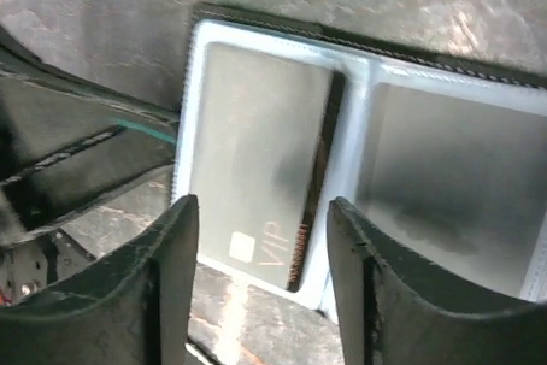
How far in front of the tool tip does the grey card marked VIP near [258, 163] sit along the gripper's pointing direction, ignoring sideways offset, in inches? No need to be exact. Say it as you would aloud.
One inch

